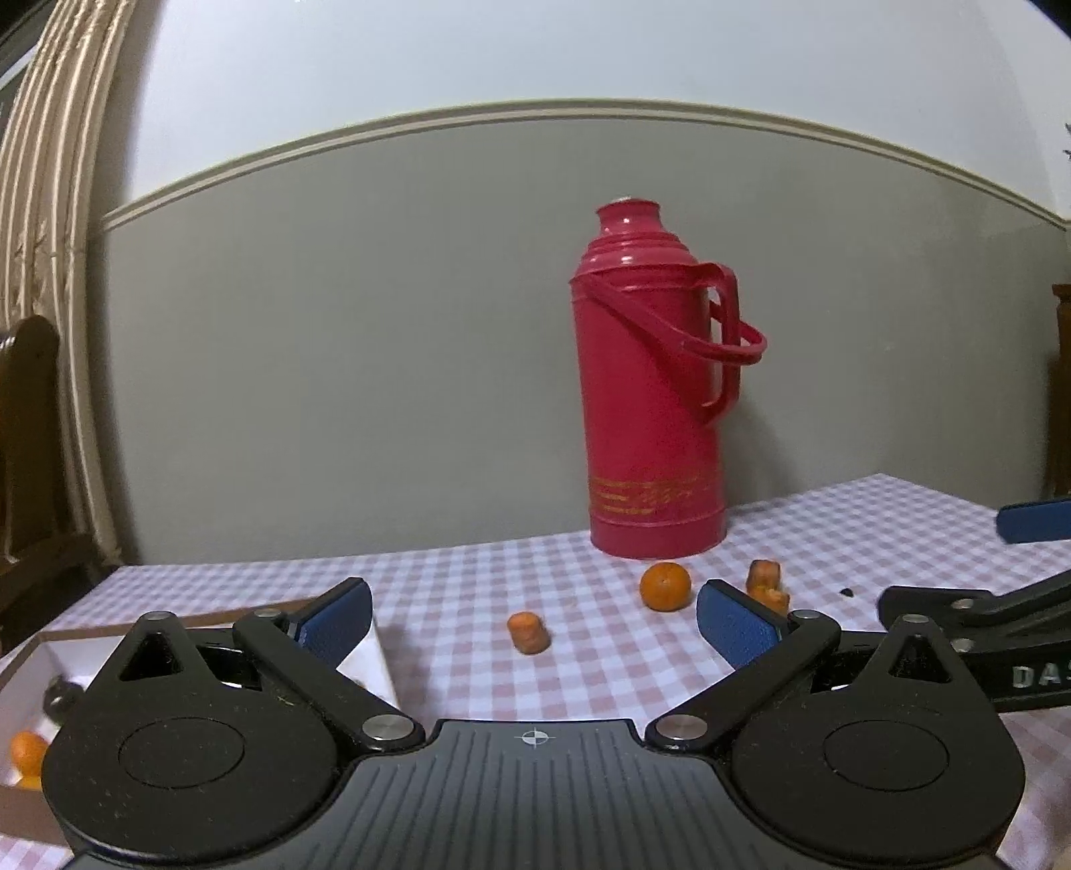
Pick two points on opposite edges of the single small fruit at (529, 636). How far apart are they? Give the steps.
Real span ≈ 3.3 cm
Edges: (521, 611), (536, 654)
Apparent span = √((536 − 521)² + (654 − 611)²) = 46 px
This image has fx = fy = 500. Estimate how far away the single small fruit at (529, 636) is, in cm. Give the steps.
Distance = focal length × real span ÷ apparent span = 500 × 3.3 ÷ 46 = 35.9 cm
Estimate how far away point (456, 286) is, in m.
0.584
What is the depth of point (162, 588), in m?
0.482
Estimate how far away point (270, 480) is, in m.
0.606
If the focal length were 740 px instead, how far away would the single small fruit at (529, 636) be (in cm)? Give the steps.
Distance = focal length × real span ÷ apparent span = 740 × 3.3 ÷ 46 = 53.1 cm
